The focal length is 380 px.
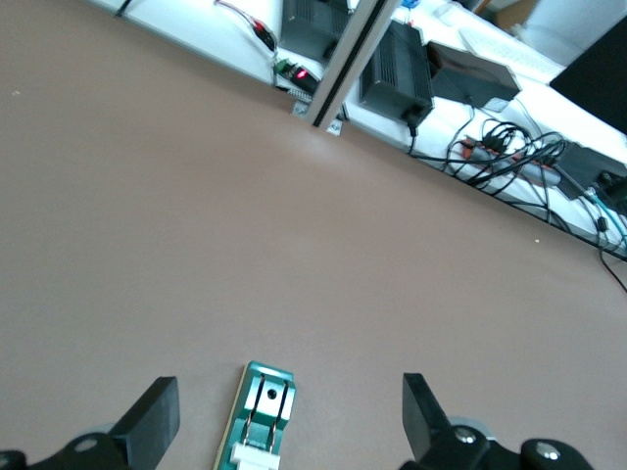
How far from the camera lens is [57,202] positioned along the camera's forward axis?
0.37 metres

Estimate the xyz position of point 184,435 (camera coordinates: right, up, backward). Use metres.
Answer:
(-0.111, -0.166, -0.318)

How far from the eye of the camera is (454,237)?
0.57m

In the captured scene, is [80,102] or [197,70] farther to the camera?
[197,70]

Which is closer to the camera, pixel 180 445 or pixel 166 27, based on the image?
pixel 180 445

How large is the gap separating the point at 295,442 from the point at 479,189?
0.53 metres

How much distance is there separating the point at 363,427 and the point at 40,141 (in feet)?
1.46

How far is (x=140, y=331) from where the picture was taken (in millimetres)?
343

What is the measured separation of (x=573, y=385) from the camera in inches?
20.32

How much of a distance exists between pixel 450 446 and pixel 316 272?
349 millimetres

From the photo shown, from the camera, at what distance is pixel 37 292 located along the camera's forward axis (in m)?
0.33

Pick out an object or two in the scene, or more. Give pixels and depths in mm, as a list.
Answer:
- load switch (260, 422): 312 mm

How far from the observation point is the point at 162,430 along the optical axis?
13.3 cm

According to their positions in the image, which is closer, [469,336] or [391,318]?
[391,318]

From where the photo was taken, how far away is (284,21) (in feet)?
1.99

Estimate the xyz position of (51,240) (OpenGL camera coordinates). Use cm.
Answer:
(-24.7, -0.1, -35.1)

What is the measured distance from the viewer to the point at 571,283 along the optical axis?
625 millimetres

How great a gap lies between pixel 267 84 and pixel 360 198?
0.735ft
